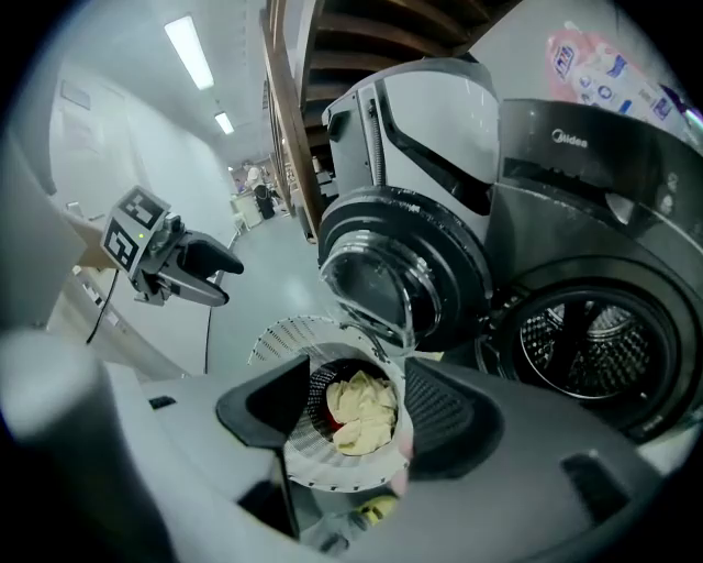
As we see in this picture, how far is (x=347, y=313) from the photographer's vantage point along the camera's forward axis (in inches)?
16.92

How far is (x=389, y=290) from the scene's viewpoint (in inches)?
11.33

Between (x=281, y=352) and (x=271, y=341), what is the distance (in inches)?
2.27

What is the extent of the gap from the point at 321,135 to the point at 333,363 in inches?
73.85

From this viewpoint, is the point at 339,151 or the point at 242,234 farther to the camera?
the point at 242,234

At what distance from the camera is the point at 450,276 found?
0.256 metres

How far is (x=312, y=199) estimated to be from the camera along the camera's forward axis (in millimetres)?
1296

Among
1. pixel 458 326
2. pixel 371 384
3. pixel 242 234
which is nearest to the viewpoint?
pixel 458 326

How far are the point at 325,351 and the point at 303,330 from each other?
0.478 feet

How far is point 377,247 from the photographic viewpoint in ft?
0.957

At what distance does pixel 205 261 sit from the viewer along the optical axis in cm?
21.9

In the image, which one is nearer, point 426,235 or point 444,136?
point 426,235

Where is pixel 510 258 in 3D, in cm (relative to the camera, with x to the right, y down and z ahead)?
(27.5, -3.4, 23.2)

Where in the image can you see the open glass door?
(378, 275)

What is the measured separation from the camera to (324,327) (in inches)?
17.85

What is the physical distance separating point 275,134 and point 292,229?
141.7 centimetres

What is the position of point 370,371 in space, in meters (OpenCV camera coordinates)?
(0.053, 0.360, 0.588)

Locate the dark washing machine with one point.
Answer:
(615, 209)

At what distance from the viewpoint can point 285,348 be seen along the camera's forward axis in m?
0.503
